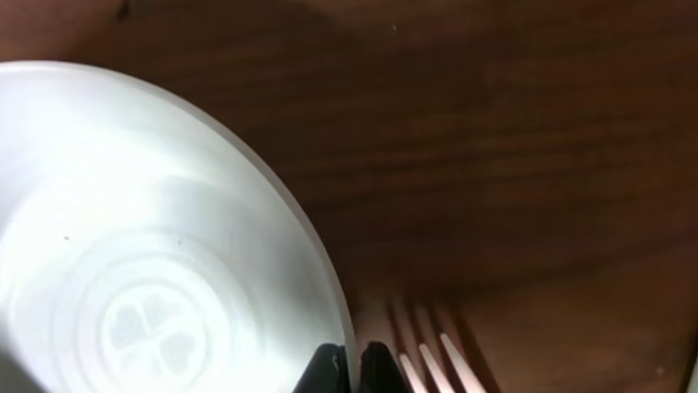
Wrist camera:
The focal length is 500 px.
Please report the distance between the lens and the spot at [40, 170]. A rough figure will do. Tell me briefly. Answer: Depth: 12 cm.
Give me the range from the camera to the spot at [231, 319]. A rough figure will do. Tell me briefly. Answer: About 13 cm from the camera.
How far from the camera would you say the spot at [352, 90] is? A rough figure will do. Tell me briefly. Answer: About 13 cm.
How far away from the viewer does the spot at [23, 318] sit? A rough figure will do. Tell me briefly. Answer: Approximately 13 cm.
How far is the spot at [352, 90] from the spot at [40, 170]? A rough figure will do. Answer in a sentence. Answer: They're about 8 cm apart.
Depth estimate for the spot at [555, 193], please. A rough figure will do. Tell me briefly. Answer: Around 12 cm.
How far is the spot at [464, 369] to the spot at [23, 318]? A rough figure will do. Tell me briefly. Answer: Roughly 11 cm in a straight line.
